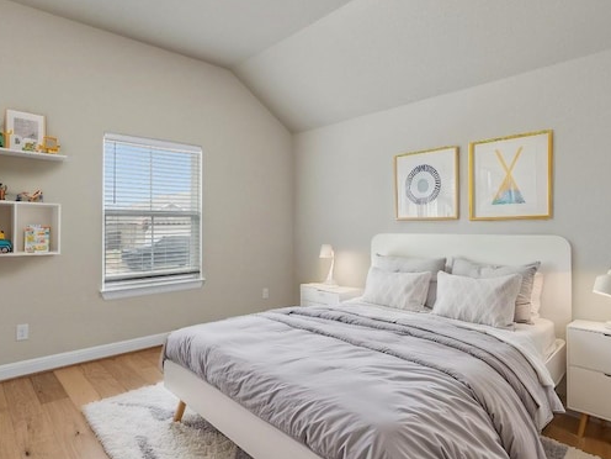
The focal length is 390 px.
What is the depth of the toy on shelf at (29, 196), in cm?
301.4
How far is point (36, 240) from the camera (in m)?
2.988
